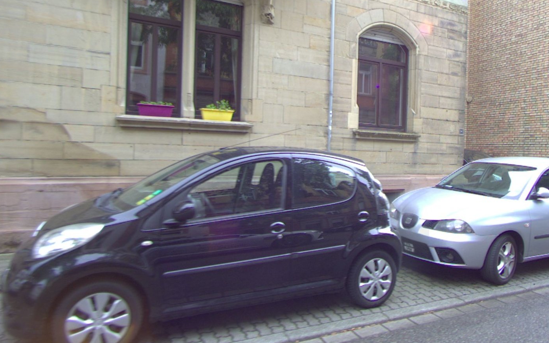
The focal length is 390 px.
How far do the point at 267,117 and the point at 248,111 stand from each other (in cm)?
38

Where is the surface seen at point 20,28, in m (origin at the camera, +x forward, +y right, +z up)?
(5.06, -3.16, 1.72)

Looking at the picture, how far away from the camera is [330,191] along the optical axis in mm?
4000

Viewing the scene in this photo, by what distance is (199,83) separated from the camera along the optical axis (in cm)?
1101

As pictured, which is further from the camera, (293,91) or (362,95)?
(362,95)

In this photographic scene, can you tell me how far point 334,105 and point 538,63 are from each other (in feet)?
30.4

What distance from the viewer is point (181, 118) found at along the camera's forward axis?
229 inches

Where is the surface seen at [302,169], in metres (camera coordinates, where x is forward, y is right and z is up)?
(4.78, 0.35, 0.03)

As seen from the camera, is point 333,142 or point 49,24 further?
point 333,142

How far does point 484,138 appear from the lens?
45.8 ft

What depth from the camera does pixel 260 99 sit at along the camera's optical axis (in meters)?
6.35

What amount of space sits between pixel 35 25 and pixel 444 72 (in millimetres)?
7445

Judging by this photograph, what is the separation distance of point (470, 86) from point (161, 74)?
11.5 m

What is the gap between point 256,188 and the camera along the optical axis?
4104 mm

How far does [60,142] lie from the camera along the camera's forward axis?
5337mm

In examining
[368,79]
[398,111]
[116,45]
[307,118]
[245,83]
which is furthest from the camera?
[368,79]

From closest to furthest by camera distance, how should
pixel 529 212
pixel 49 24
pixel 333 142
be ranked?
pixel 529 212, pixel 49 24, pixel 333 142

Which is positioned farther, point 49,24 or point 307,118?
point 307,118

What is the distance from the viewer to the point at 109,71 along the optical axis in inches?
217

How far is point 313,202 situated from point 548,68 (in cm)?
1231

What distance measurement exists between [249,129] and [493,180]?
13.5 ft

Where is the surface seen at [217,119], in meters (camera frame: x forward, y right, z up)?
(6.05, -0.88, 0.78)

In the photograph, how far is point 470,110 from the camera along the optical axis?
14.5 metres
